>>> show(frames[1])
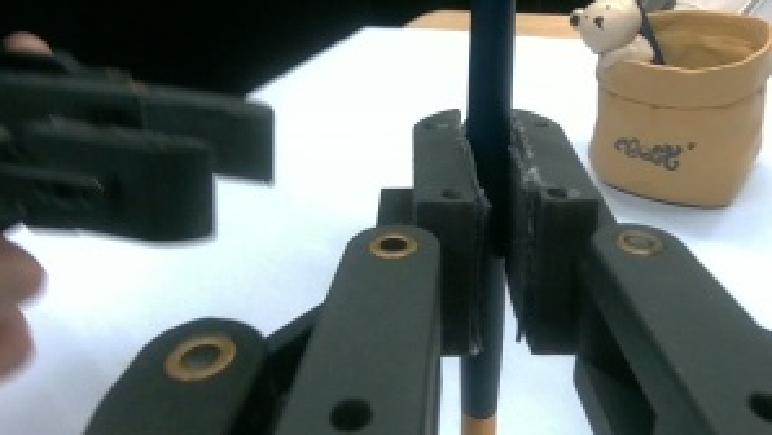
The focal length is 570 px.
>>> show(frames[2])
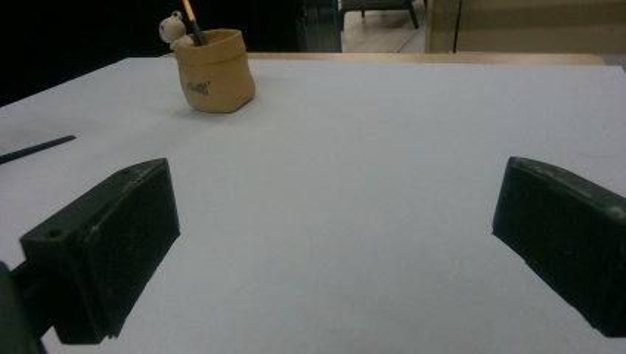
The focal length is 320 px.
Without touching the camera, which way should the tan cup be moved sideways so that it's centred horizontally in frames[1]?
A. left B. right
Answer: A. left
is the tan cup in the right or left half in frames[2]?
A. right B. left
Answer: B. left
